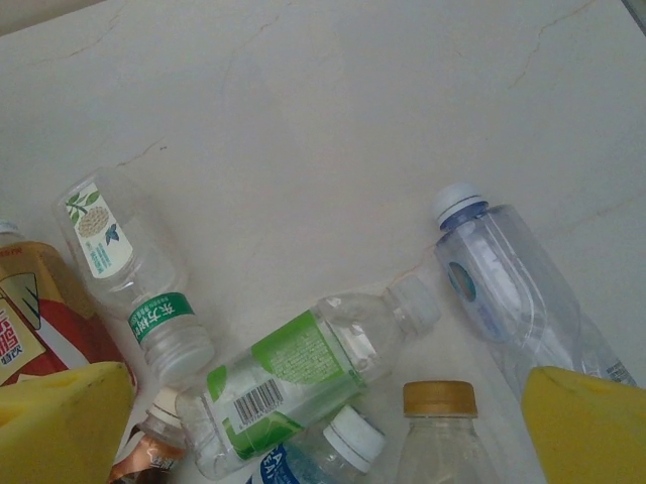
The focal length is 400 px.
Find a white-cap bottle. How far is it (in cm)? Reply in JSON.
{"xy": [333, 456], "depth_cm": 20.9}
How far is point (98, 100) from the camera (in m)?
0.394
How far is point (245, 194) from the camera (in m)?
0.325
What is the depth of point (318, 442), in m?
0.218
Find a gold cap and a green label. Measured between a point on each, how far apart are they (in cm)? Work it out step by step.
Gold cap: pixel (447, 398), depth ≈ 21.2 cm
Green label: pixel (167, 307), depth ≈ 25.7 cm
Offset across the image ≈ 17.3 cm
Depth offset = 25.7 - 21.2 = 4.5 cm
Total distance = √(offset across the image² + depth offset²) = √(17.3² + 4.5²) = 17.9 cm
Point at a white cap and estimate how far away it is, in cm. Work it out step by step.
Location: (353, 438)
Edge pixels: (333, 420), (376, 457)
Size in the image = √((376 - 333)² + (457 - 420)²) = 57 px
True size ≈ 2.9 cm
Distance = focal length × true size / size in the image = 400 × 2.9 / 57 = 20.4 cm
